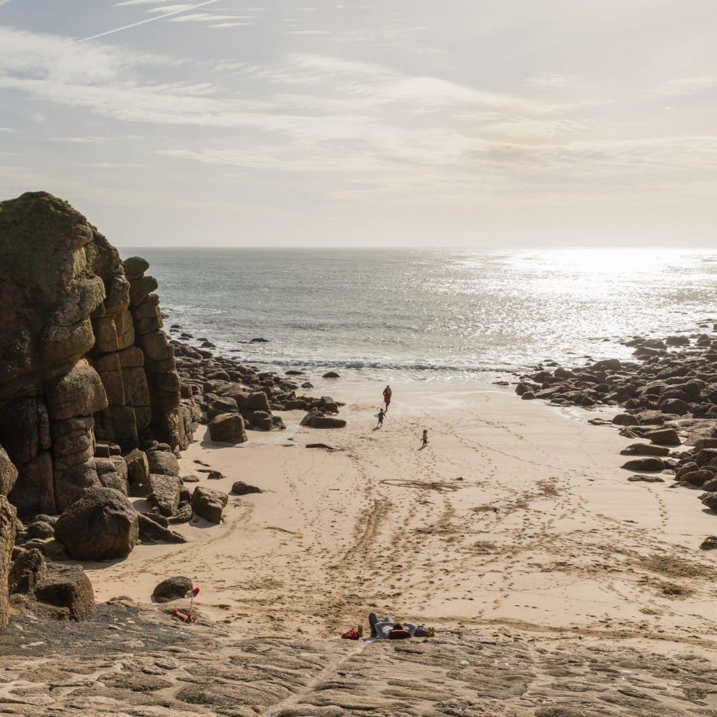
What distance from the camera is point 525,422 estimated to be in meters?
34.4

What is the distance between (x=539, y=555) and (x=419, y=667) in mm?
8194

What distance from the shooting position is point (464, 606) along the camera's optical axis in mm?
14016

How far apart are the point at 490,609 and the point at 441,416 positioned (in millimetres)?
22278

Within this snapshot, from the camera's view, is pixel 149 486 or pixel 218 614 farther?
pixel 149 486

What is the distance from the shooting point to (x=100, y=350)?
73.4 feet

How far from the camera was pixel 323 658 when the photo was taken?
9905 millimetres

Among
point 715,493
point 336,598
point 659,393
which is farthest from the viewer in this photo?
point 659,393

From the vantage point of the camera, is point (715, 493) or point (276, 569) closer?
point (276, 569)

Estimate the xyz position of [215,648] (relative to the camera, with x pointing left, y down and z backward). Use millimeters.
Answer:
(2068, 4188, -10047)

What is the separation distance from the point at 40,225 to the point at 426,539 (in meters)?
13.3

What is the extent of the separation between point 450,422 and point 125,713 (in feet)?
92.9

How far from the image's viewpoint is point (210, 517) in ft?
61.9

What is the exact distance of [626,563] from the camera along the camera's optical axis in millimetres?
16482

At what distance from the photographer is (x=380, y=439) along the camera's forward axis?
30605 millimetres

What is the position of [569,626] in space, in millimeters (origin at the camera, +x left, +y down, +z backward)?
(-3969, 5044, -13101)

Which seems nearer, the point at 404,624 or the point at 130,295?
the point at 404,624

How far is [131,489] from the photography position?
20.0 metres

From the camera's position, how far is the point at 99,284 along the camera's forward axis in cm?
2004

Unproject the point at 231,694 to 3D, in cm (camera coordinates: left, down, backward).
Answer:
(143, 377, -782)

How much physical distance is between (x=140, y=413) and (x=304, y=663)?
54.2 ft

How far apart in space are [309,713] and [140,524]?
11.1m

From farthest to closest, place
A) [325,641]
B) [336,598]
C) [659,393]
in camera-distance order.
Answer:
1. [659,393]
2. [336,598]
3. [325,641]
